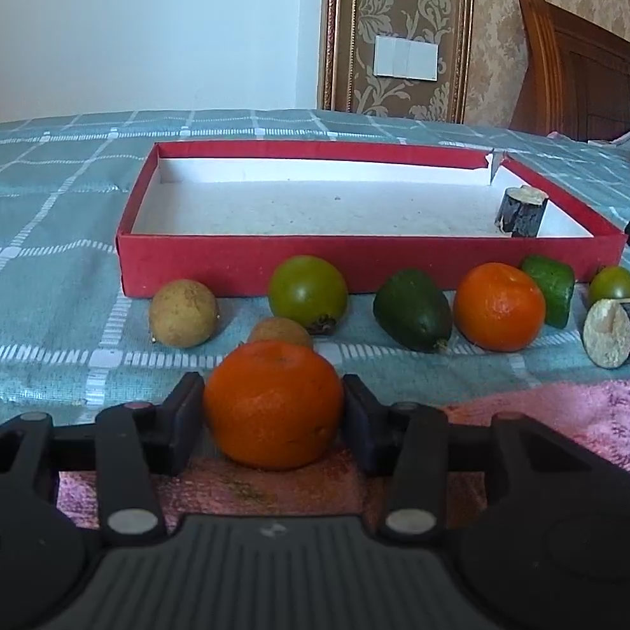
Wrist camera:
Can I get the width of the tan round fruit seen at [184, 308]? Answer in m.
That'd be about 0.028 m.
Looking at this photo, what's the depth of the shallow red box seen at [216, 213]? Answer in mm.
Depth: 321 mm.
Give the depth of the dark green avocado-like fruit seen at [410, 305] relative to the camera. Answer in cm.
Close to 19.3 cm.
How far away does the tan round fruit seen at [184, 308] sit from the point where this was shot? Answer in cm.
The depth is 18.6 cm.
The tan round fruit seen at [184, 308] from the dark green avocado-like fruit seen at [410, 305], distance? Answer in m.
My estimate is 0.093 m.
